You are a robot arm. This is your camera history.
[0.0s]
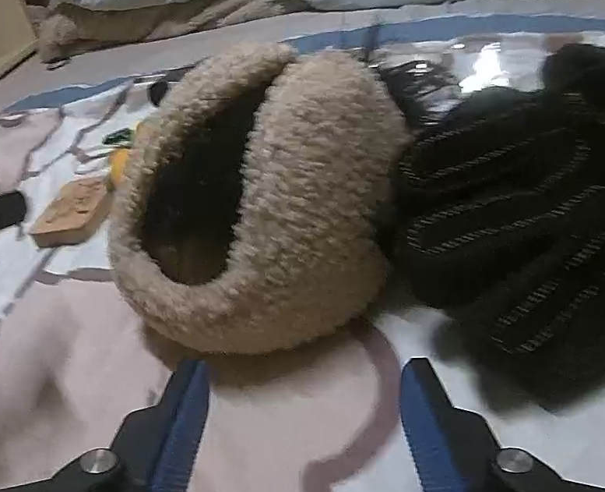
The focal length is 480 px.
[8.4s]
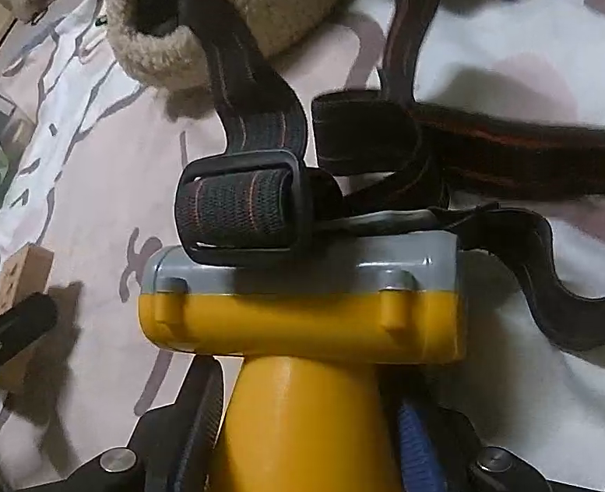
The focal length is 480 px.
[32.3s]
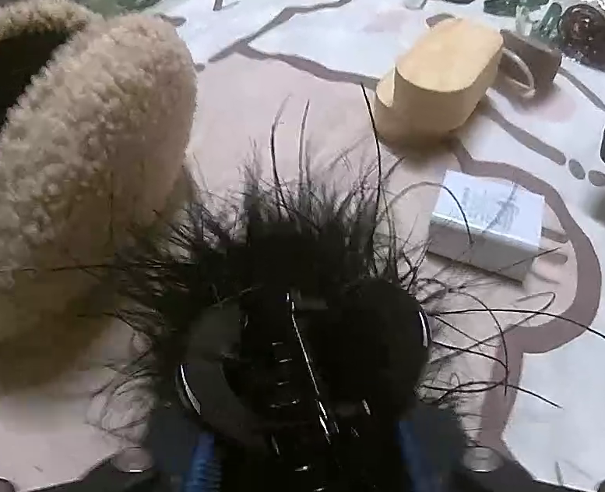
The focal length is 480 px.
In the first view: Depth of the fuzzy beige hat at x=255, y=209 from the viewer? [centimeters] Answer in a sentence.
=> Looking through the camera, the fuzzy beige hat at x=255, y=209 is about 17.5 cm away.
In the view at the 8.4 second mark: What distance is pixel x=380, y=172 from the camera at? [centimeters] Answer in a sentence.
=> The depth of pixel x=380, y=172 is 12.1 cm.
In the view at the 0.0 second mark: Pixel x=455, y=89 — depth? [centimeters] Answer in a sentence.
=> The distance from the camera to pixel x=455, y=89 is 31.5 cm.
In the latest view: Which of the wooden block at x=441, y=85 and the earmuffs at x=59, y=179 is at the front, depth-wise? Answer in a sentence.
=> The nearer to the camera, of the wooden block at x=441, y=85 and the earmuffs at x=59, y=179, is the earmuffs.
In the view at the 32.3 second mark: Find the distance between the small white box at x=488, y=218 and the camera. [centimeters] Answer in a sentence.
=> Measured from the camera, the small white box at x=488, y=218 is 18.2 cm away.
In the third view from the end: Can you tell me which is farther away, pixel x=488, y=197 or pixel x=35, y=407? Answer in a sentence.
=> As for pixel x=488, y=197 and pixel x=35, y=407, the farther away is pixel x=35, y=407.
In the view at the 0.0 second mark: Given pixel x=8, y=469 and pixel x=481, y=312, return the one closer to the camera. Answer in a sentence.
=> The nearer to the camera, of pixel x=8, y=469 and pixel x=481, y=312, is pixel x=481, y=312.
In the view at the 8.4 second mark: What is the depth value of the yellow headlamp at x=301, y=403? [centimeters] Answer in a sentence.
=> The yellow headlamp at x=301, y=403 sits 8.7 cm from the camera.
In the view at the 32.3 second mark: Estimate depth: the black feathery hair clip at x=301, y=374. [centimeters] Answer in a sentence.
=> Measured from the camera, the black feathery hair clip at x=301, y=374 is 10.4 cm away.
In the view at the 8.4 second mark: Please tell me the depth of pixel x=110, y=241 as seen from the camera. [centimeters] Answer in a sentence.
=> Seen from the camera, pixel x=110, y=241 lies at a depth of 23.7 cm.
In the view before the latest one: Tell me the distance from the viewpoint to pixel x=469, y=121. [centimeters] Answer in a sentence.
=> Pixel x=469, y=121 appears at a camera distance of 11.9 cm.
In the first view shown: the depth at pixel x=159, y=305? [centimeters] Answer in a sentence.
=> In camera coordinates, pixel x=159, y=305 has a depth of 19.2 cm.
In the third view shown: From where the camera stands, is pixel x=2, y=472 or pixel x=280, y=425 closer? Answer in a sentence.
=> Out of pixel x=2, y=472 and pixel x=280, y=425, closest to the camera is pixel x=280, y=425.
